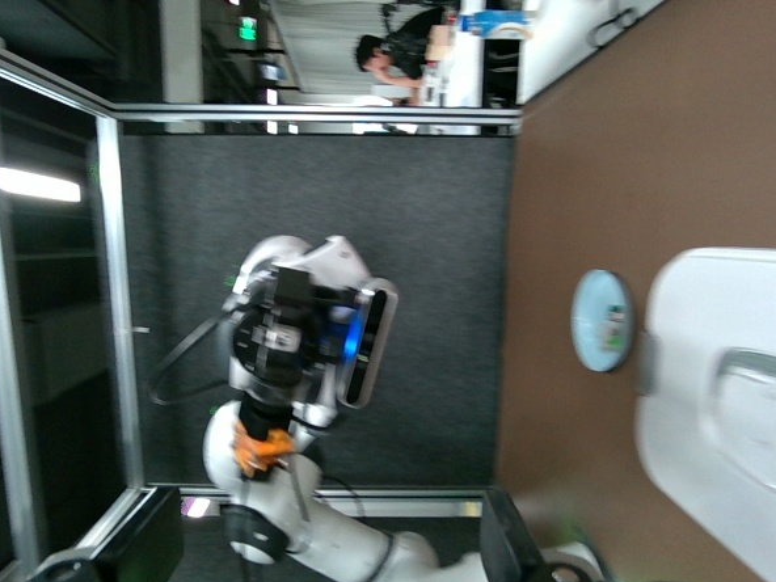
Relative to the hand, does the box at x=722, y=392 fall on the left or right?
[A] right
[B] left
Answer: [A] right
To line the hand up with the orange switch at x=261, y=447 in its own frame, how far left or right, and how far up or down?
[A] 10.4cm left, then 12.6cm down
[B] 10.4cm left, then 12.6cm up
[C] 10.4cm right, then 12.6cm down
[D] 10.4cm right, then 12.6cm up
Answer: [A] 10.4cm left, then 12.6cm down
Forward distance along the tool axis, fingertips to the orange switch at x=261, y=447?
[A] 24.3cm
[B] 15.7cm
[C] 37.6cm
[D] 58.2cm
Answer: [C] 37.6cm
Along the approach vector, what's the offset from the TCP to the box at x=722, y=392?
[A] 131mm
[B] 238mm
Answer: [B] 238mm
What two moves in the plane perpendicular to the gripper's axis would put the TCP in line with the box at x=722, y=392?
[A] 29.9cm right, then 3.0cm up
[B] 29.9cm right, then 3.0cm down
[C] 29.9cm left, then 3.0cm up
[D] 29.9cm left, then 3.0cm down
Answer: [B] 29.9cm right, then 3.0cm down
